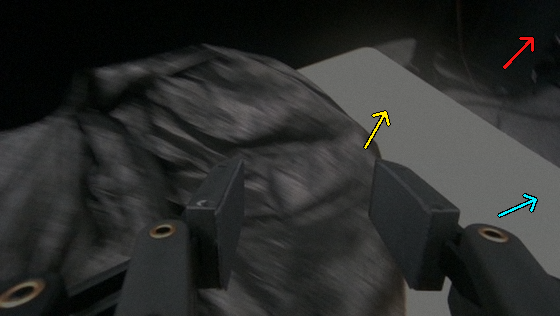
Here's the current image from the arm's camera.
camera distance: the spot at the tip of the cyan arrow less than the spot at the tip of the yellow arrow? yes
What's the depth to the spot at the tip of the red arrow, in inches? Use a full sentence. The spot at the tip of the red arrow sits 47.8 inches from the camera.
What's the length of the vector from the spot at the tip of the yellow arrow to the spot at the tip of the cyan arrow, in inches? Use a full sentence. Between the spot at the tip of the yellow arrow and the spot at the tip of the cyan arrow, the distance is 9.2 inches.
